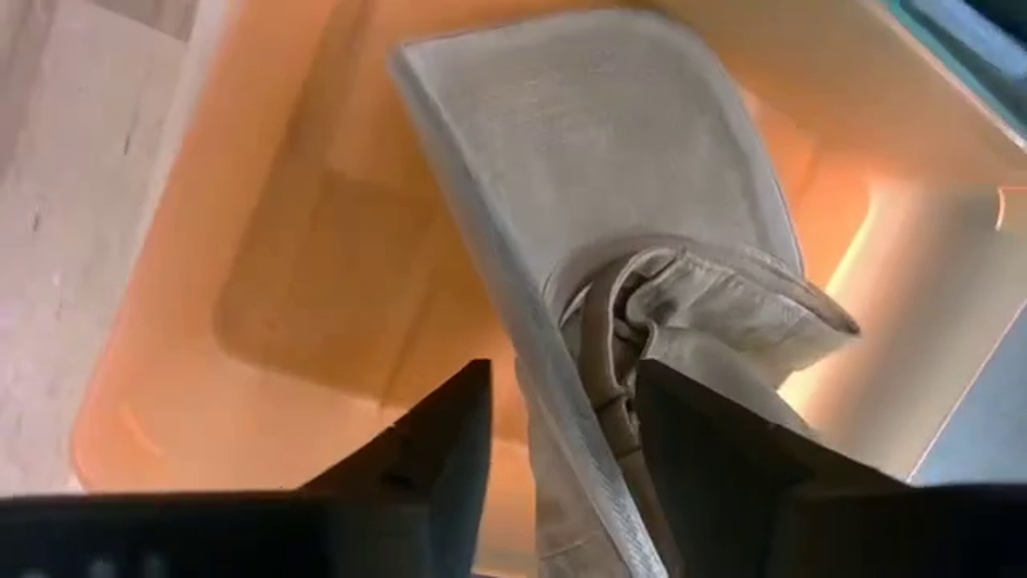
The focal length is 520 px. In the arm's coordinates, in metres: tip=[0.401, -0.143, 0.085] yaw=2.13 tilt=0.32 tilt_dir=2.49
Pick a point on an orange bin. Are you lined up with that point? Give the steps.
Orange bin: at (289, 289)
Going straight down, the gripper lands at: (573, 377)
Gap right in the image ≈ -0.065 m
Gap up in the image ≈ 0.002 m
Image right, in the arm's axes = (cos(yaw), sin(yaw)) = (cos(2.13), sin(2.13)) = (-0.531, 0.848)
Image up, in the arm's axes = (-sin(yaw), cos(yaw)) = (-0.848, -0.531)
Move = gap right * image right + gap up * image up = -0.065 * (-0.531, 0.848) + 0.002 * (-0.848, -0.531) = (0.033, -0.056) m
Target = tip + move = (0.401, -0.143) + (0.033, -0.056) = (0.434, -0.199) m
Distance to move = sqrt(0.033^2 + (-0.056)^2) = 0.065 m
Lined up (within 0.02 m)? 0.065 >= 0.02, so no
